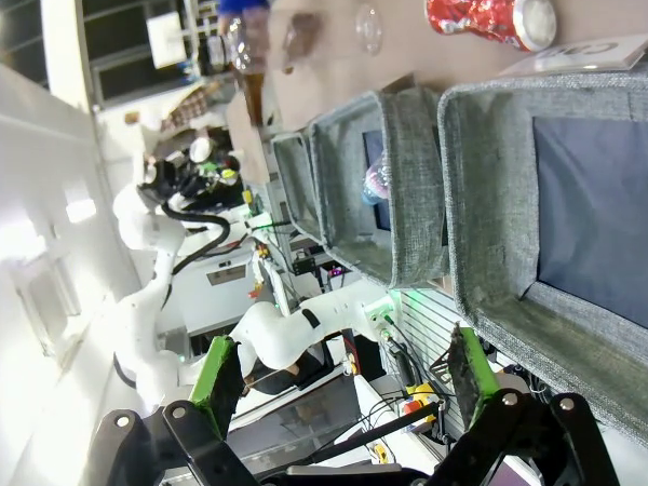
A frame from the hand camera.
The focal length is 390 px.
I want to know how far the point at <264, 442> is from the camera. 165.2 inches
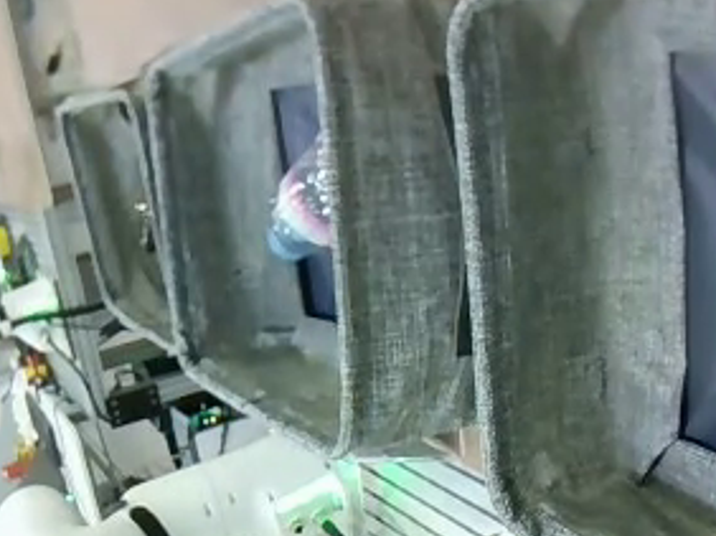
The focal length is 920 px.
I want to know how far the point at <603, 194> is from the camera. 14.8 inches
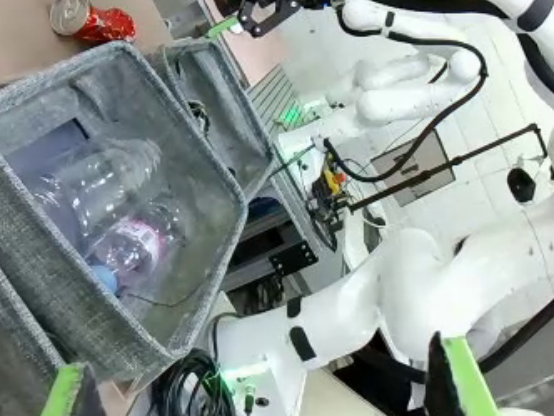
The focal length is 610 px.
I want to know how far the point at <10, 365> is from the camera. 12.9 inches
